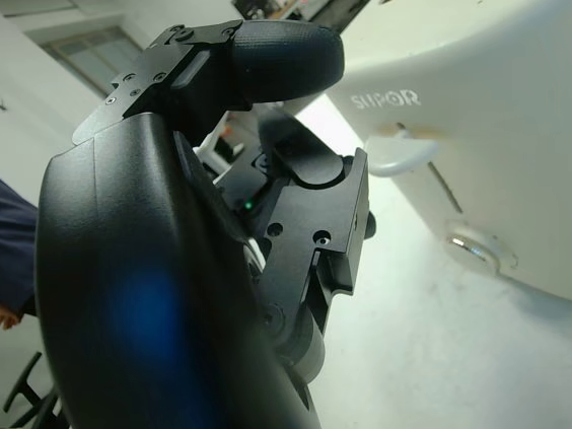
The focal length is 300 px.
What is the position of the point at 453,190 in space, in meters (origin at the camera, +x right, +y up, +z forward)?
(0.082, 0.012, 0.153)

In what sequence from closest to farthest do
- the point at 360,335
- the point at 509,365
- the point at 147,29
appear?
1. the point at 509,365
2. the point at 360,335
3. the point at 147,29

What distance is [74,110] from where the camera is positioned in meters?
2.239

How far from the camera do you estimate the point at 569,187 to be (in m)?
0.114

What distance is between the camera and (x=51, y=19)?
255.8 cm

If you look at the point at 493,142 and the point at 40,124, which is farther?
the point at 40,124

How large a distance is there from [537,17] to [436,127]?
0.047 meters

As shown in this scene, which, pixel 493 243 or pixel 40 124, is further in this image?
pixel 40 124

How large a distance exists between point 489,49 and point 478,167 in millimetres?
53

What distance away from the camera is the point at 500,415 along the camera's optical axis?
0.168 metres

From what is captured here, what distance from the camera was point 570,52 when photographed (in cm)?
8.4

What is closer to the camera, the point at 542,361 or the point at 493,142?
the point at 493,142

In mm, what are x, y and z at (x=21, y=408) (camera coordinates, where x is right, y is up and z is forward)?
(-1104, -813, 1214)

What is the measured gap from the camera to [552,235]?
0.137 metres

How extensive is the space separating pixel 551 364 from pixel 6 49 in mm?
3125

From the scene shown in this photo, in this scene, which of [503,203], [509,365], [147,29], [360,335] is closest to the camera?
[503,203]

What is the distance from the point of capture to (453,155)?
13.1cm

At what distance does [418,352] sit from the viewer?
0.217m

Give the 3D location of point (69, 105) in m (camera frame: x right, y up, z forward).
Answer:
(-1.703, 0.851, 2.216)

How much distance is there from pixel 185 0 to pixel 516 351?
4.367 metres

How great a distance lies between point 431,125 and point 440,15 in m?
0.039

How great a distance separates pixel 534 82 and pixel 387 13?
81 mm

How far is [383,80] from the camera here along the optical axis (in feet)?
0.397
